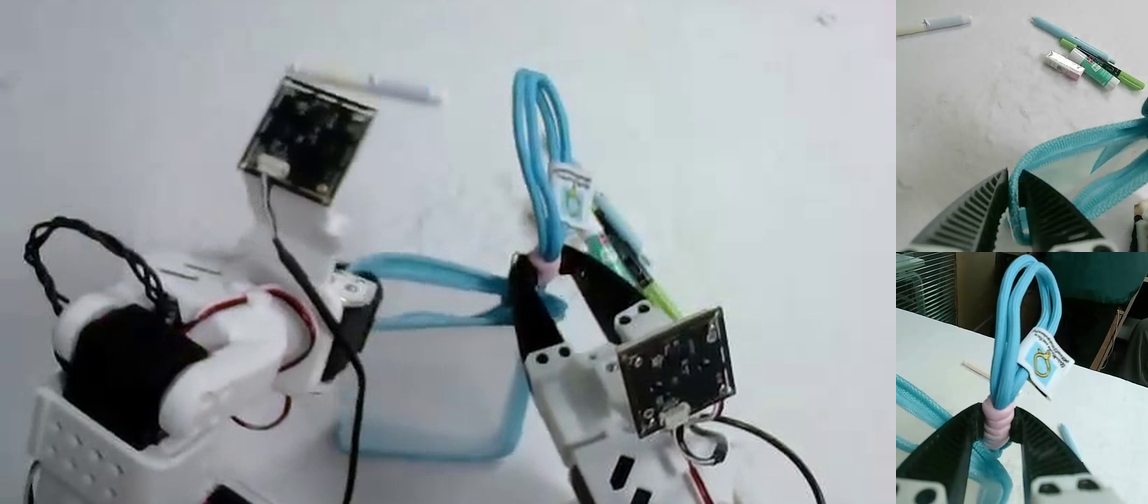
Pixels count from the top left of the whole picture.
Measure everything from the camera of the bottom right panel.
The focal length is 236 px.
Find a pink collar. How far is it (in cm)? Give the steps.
Position in the image: (997, 430)
Opposite edges: (984, 421), (1010, 426)
Apparent size = √((1010 - 984)² + (426 - 421)²) = 26 px
Physical size ≈ 1.5 cm
Distance from the camera = focal length · physical size / apparent size = 236 · 1.5 / 26 = 13.6 cm
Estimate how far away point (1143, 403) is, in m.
0.40
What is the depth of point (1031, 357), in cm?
13.0
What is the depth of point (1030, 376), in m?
0.13
